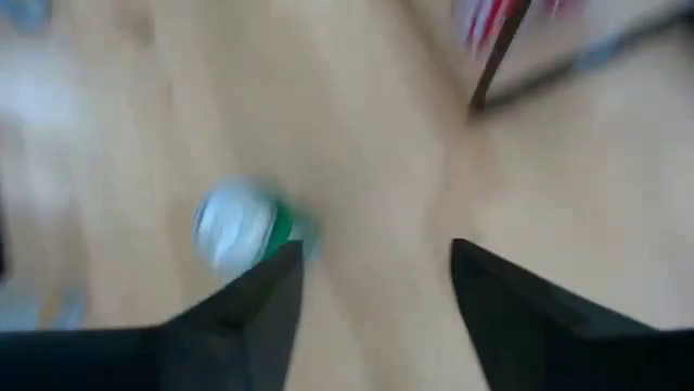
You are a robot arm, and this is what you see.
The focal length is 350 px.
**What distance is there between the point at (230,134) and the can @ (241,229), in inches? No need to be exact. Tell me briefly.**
The distance from the point at (230,134) to the can @ (241,229) is 7 inches.

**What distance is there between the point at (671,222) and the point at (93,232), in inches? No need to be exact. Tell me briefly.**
The distance from the point at (671,222) to the point at (93,232) is 22 inches.

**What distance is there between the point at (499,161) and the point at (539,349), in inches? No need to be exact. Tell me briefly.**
The distance from the point at (499,161) to the point at (539,349) is 11 inches.

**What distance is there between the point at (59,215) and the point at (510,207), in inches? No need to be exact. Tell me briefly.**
The distance from the point at (59,215) to the point at (510,207) is 19 inches.

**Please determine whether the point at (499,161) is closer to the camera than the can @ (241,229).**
No.

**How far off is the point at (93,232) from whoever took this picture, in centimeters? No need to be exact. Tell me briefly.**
The point at (93,232) has a depth from the camera of 38 centimeters.

